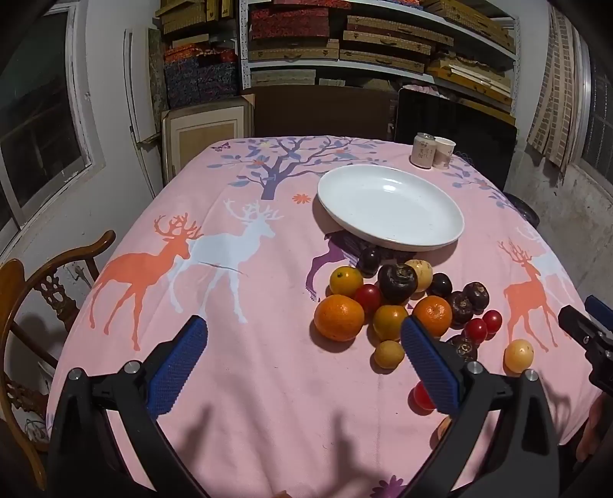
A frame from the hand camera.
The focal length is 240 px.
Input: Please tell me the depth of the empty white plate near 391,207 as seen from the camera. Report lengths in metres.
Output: 0.392 metres.
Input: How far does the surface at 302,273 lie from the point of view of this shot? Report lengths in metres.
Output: 0.288 metres.
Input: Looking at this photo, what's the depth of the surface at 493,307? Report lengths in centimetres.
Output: 23.5 centimetres.
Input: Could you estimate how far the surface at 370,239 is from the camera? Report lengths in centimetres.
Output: 30.1 centimetres.
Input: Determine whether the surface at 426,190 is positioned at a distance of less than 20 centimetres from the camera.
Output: No.
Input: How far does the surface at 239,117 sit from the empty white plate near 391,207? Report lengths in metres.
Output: 1.235 metres.
